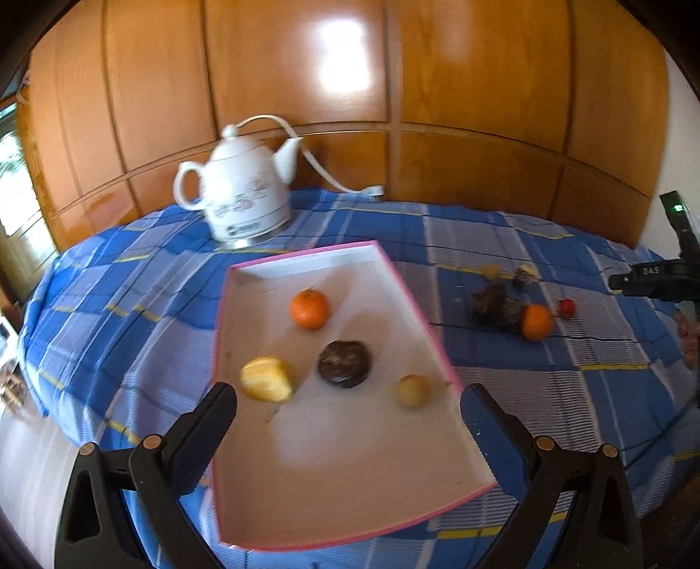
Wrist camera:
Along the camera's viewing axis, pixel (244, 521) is fourteen centimetres out.
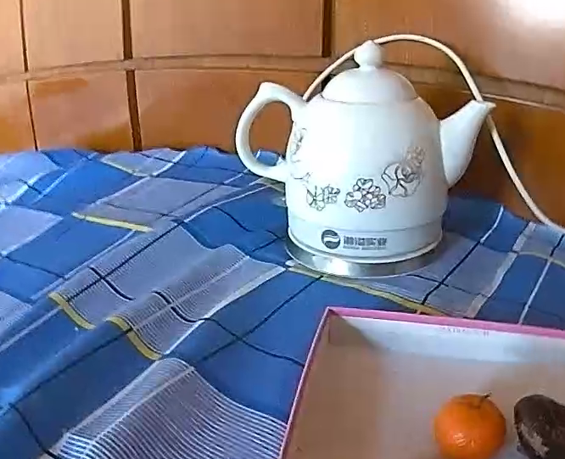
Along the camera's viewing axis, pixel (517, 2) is forty-eight centimetres out.
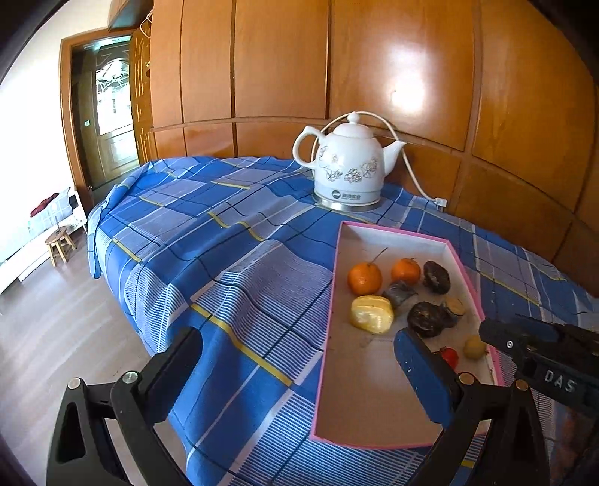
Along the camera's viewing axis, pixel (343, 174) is forty-one centimetres out.
